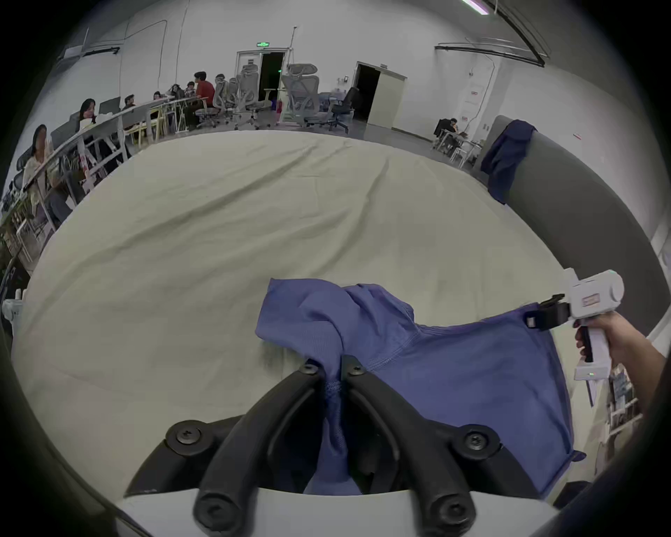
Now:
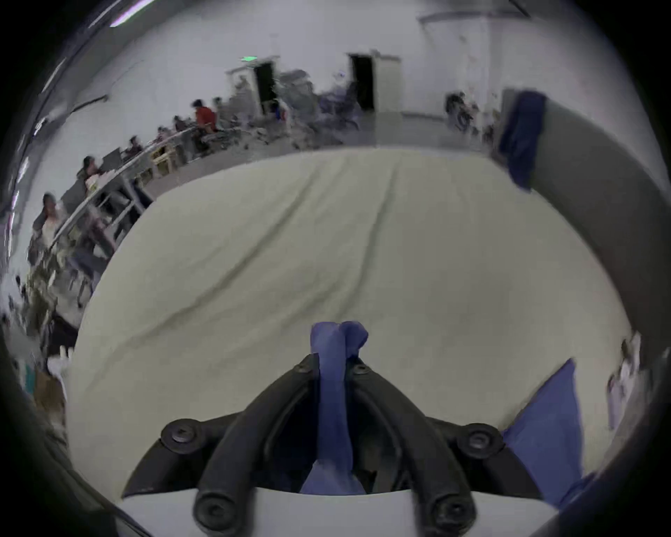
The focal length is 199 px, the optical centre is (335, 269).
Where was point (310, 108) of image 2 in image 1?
[309, 103]
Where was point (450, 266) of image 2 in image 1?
[441, 233]
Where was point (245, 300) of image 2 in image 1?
[240, 221]
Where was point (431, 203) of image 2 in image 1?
[421, 188]
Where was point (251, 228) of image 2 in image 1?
[251, 171]
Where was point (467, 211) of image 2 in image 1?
[452, 201]
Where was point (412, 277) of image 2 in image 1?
[409, 231]
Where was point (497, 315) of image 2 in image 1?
[485, 278]
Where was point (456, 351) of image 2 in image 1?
[456, 296]
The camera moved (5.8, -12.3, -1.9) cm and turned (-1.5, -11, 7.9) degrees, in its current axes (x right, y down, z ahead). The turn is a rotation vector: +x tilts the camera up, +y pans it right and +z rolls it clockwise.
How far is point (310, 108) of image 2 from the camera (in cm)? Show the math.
Same point in image 1: (309, 103)
Lens distortion: too large to triangulate
Depth by eye ≈ 190.9 cm
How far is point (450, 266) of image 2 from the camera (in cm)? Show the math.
Same point in image 1: (441, 233)
Lens distortion: too large to triangulate
Depth by eye ≈ 36.7 cm
